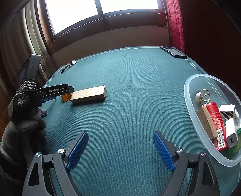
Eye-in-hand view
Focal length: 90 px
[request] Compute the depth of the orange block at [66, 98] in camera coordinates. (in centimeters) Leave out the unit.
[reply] 22.4
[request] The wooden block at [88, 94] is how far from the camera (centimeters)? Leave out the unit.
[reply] 19.9
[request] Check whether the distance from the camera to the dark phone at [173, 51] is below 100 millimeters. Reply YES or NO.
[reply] NO
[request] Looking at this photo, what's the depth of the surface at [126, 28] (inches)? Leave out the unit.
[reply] 18.6
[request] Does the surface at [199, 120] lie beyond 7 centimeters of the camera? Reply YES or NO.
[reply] YES
